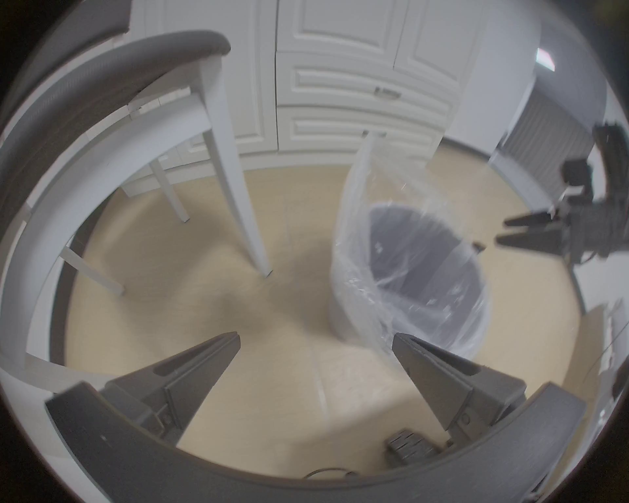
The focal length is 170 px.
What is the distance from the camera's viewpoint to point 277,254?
0.458 meters

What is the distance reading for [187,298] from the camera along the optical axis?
36.9 centimetres

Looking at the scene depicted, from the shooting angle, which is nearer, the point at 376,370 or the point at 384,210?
the point at 384,210

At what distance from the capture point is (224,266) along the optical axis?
0.426m

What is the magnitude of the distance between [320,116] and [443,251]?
60.4 cm

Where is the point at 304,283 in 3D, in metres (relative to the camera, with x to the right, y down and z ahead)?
(-0.024, 0.076, 0.419)

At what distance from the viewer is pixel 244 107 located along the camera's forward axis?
0.437 m

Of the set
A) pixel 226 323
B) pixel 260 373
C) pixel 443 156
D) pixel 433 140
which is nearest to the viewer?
pixel 260 373

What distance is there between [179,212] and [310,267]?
46.4 cm

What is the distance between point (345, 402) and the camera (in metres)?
0.279

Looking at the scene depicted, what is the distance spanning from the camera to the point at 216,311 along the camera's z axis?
362 millimetres

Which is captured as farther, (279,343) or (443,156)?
(443,156)

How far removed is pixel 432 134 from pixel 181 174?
115.8 cm

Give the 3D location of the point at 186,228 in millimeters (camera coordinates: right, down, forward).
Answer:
(-426, -82, 484)

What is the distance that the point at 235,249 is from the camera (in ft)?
1.496

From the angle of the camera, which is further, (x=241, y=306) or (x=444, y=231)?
(x=241, y=306)

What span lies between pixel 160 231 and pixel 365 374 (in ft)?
2.483

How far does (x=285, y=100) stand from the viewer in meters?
0.445

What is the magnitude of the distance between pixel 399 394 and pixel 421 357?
37.8 cm

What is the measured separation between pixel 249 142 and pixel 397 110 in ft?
1.962

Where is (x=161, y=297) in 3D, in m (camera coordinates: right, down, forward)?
(-0.417, 0.122, 0.359)

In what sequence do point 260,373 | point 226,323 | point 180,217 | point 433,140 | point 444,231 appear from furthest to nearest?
point 433,140 > point 180,217 > point 226,323 > point 260,373 > point 444,231

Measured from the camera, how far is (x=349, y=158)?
713 mm
